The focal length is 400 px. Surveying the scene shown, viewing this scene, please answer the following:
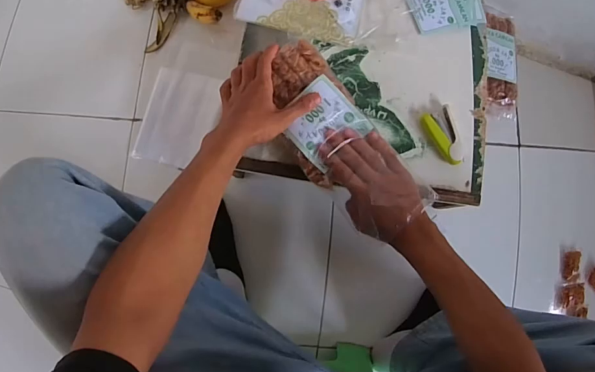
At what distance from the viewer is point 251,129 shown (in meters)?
0.464

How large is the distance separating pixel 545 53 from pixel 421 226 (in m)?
0.605

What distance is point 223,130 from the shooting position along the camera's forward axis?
1.505 feet

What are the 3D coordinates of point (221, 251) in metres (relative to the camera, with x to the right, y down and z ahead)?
(-0.121, 0.108, 0.633)

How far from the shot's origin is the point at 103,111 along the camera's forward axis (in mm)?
725

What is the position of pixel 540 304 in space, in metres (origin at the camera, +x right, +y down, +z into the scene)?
(0.524, 0.266, 0.710)

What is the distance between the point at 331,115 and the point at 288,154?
8.9 cm

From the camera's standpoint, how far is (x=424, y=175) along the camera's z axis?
1.875ft

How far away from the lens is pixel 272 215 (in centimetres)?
72.0

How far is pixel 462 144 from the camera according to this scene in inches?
22.06

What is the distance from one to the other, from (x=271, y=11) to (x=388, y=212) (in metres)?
0.341

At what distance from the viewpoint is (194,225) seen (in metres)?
0.361

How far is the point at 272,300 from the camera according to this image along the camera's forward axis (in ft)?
2.344

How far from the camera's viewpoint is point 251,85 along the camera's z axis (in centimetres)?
49.9

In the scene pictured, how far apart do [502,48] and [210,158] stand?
58.9 centimetres

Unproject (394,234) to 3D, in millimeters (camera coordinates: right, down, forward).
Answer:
(121, 61, 484)
